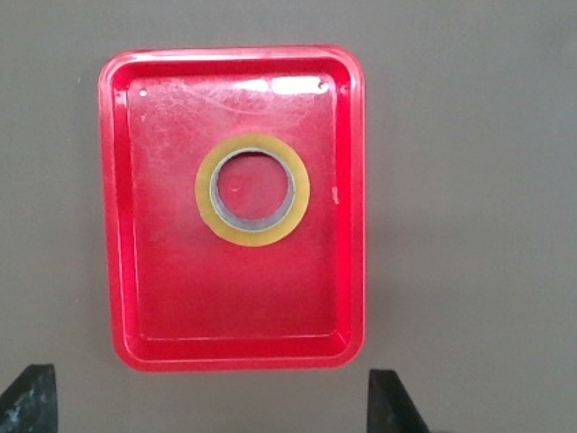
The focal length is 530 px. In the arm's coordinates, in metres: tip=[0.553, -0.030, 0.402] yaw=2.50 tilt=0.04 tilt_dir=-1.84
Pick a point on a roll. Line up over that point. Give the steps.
Roll: at (254, 192)
Going straight down, the gripper lands at: (243, 214)
Gap right in the picture ≈ 0.011 m
Gap up in the picture ≈ 0.023 m
Picture right, in the arm's axes = (cos(yaw), sin(yaw)) = (cos(2.50), sin(2.50)) = (-0.801, 0.598)
Picture up, in the arm's axes = (-sin(yaw), cos(yaw)) = (-0.598, -0.801)
Move = gap right * picture right + gap up * picture up = 0.011 * (-0.801, 0.598) + 0.023 * (-0.598, -0.801) = (-0.023, -0.012) m
New position = tip + move = (0.553, -0.030) + (-0.023, -0.012) = (0.530, -0.042) m
Distance to move = sqrt((-0.023)^2 + (-0.012)^2) = 0.026 m
Lined up to begin with (within 0.02 m)? 0.026 >= 0.02, so no
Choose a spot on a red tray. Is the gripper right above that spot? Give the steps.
Red tray: at (126, 324)
Going straight down, the gripper lands at: (243, 214)
Gap right in the picture ≈ -0.126 m
Gap up in the picture ≈ -0.114 m
Picture right, in the arm's axes = (cos(yaw), sin(yaw)) = (cos(2.50), sin(2.50)) = (-0.801, 0.598)
Picture up, in the arm's axes = (-sin(yaw), cos(yaw)) = (-0.598, -0.801)
Move = gap right * picture right + gap up * picture up = -0.126 * (-0.801, 0.598) + (-0.114) * (-0.598, -0.801) = (0.169, 0.016) m
New position = tip + move = (0.553, -0.030) + (0.169, 0.016) = (0.722, -0.014) m
Distance to move = sqrt(0.169^2 + 0.016^2) = 0.170 m
Lined up (within 0.02 m)? 0.170 >= 0.02, so no
